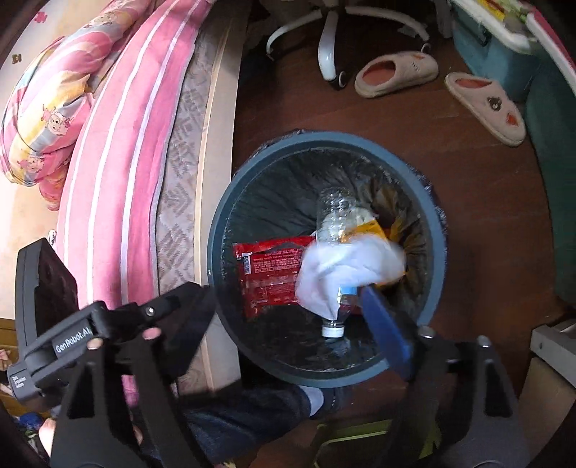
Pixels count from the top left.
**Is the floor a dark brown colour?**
Yes, the floor is dark brown.

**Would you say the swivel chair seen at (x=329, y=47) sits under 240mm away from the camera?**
Nope.

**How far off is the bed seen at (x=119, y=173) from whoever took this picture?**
255mm.

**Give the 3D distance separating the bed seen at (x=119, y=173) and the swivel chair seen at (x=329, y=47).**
583mm.

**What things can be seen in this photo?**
There is a lined bin with trash in it, a bed with striped bedding, a pair of slippers, the base of a wheeled chair and a black gripper.

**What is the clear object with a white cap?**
A plastic bottle

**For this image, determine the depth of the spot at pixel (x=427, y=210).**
162mm.

